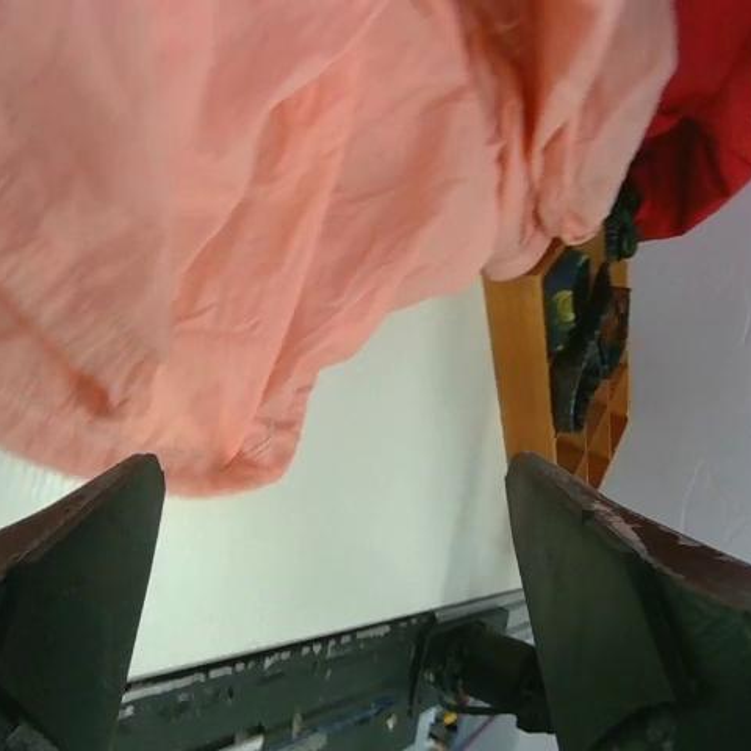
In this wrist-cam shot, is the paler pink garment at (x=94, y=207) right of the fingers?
No

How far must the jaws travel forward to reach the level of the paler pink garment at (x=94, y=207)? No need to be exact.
About 10 cm

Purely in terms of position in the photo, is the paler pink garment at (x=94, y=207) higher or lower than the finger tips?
Higher

